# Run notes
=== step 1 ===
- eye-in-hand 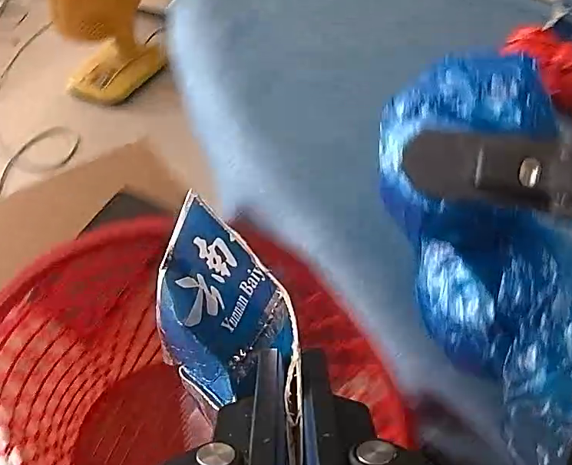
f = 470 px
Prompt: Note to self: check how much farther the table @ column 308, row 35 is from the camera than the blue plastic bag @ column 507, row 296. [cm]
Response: approximately 16.4 centimetres

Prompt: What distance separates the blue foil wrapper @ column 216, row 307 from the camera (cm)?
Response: approximately 13.3 centimetres

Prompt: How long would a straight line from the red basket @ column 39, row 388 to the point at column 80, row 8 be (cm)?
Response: approximately 95.3 centimetres

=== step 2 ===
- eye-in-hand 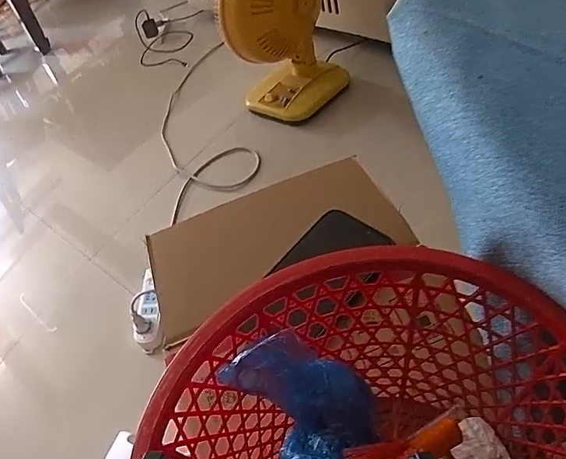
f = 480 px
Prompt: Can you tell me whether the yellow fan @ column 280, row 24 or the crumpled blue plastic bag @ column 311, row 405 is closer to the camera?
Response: the crumpled blue plastic bag

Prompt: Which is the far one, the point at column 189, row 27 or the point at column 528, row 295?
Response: the point at column 189, row 27

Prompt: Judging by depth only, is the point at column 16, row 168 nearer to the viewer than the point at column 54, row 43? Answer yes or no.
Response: yes

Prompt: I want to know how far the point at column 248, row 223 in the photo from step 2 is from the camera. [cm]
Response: approximately 43.4 centimetres

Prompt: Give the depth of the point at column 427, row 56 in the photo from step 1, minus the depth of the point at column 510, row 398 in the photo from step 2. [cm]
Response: 6.5 centimetres

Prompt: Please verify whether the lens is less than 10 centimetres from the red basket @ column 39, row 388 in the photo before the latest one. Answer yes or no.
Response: no

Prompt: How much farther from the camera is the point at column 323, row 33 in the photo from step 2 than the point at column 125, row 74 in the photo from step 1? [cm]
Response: 32.9 centimetres

